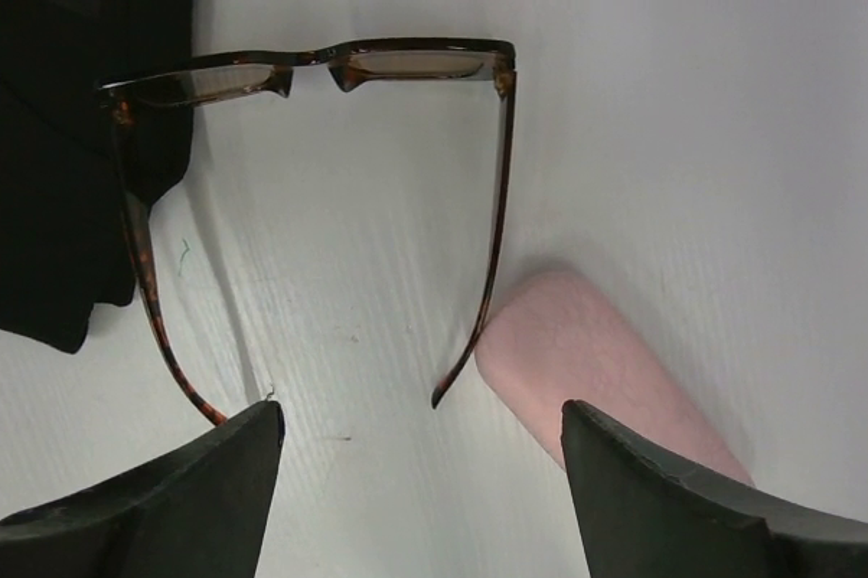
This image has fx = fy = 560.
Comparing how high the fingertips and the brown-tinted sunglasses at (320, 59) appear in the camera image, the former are lower.
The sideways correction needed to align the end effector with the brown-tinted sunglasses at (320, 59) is 3 cm to the left.
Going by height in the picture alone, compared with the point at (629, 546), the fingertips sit higher.
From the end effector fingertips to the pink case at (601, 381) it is 11 cm.
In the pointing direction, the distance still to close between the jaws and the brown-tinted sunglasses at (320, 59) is 12 cm.
